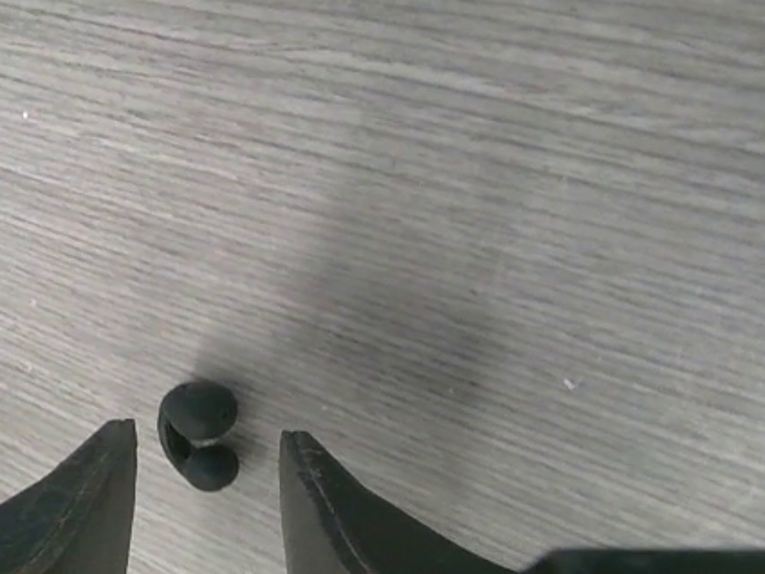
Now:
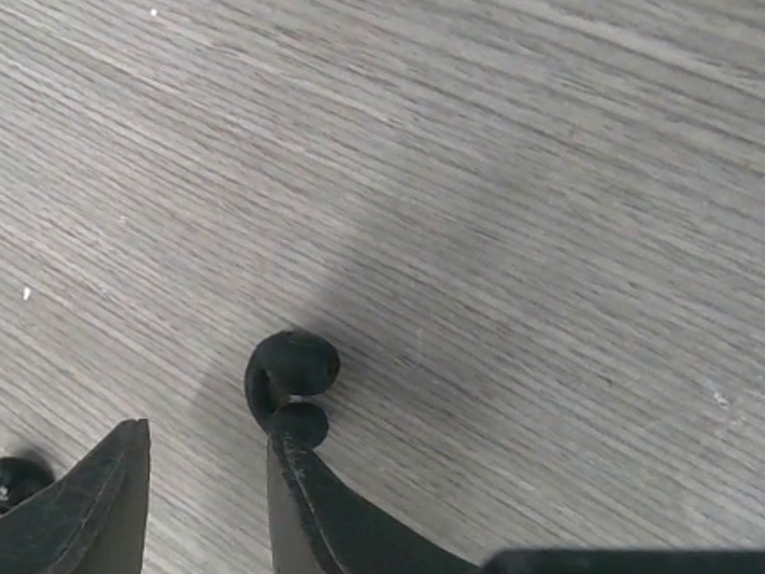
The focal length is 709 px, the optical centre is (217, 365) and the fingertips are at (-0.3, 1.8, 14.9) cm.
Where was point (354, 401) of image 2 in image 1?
[258, 436]
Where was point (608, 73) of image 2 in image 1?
[413, 106]
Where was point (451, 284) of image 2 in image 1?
[320, 316]
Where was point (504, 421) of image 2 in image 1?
[390, 434]
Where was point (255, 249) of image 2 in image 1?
[148, 312]
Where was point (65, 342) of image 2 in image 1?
[7, 419]
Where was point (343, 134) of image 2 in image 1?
[202, 196]
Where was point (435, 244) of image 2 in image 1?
[299, 283]
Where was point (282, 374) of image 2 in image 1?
[186, 423]
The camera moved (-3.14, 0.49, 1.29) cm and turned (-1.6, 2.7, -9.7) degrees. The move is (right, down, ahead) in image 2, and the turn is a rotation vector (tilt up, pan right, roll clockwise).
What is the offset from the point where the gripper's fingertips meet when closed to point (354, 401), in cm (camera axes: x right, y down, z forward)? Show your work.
Same point in image 1: (258, 436)
Lens distortion: small
Without the rotation = (258, 436) rotated by (1.6, -2.7, 9.7) degrees = (214, 419)
Disparity in x = 214 − 354 = -140 px
Pixels from centre = 214 − 217 = -3 px
Depth = (focal length × move right − pixels from centre × move ahead) ÷ disparity = (709 × (-3.14) − (-3) × 1.29) ÷ (-140) = (-2226.26 − (-3.87)) ÷ (-140) = -2222.39 ÷ (-140) = 15.9 cm
Right of the camera = (x − centre x) × depth ÷ focal length = (354 − 217) × 15.9 ÷ 709 = 3.1 cm
Down from the camera = (y − centre y) × depth ÷ focal length = (401 − 365) × 15.9 ÷ 709 = 0.8 cm
From the fingertips = (right, down, depth) − fingertips = (3.1, 0.8, 15.9) − (-0.3, 1.8, 14.9) = (3.4, -1.0, 1.0) cm
Between the fingers? maybe
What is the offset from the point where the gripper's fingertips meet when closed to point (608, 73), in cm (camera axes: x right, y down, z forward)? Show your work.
Same point in image 1: (413, 106)
Lens distortion: small
Without the rotation = (413, 106) rotated by (1.6, -2.7, 9.7) degrees = (422, 121)
Disparity in x = 422 − 608 = -186 px
Pixels from centre = 422 − 217 = 205 px
Depth = (focal length × move right − pixels from centre × move ahead) ÷ disparity = (709 × (-3.14) − 205 × 1.29) ÷ (-186) = (-2226.26 − 264.45) ÷ (-186) = -2490.71 ÷ (-186) = 13.4 cm
Right of the camera = (x − centre x) × depth ÷ focal length = (608 − 217) × 13.4 ÷ 709 = 7.4 cm
Down from the camera = (y − centre y) × depth ÷ focal length = (73 − 365) × 13.4 ÷ 709 = -5.5 cm
From the fingertips = (right, down, depth) − fingertips = (7.4, -5.5, 13.4) − (-0.3, 1.8, 14.9) = (7.7, -7.3, -1.5) cm
Between the fingers? no
